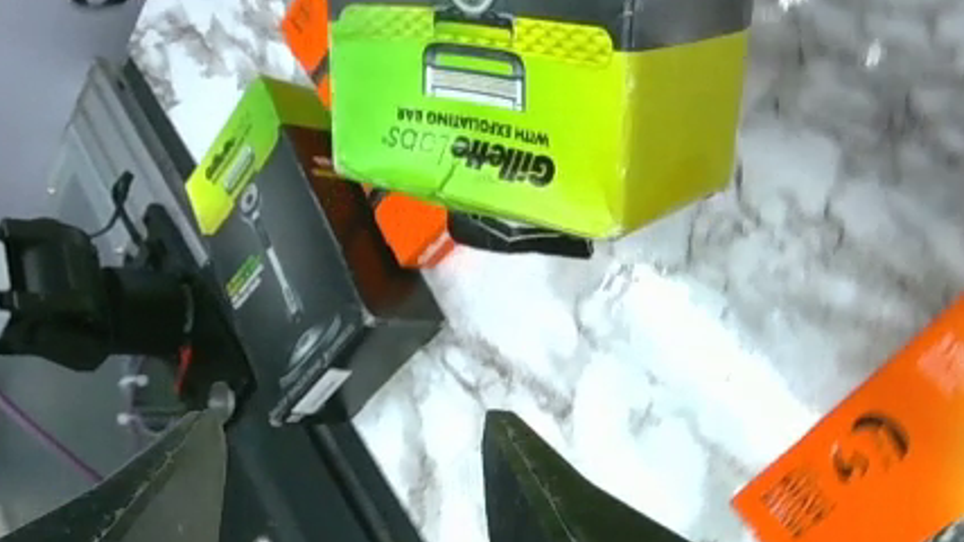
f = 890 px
> how much further forward from the gripper tips to the orange pack seen at (960,466)
(1) 397 mm
(2) 208 mm
(3) 109 mm
(4) 57 mm
4
> left or right to line up w/ the orange pack seen at (960,466)?
(1) right
(2) left
1
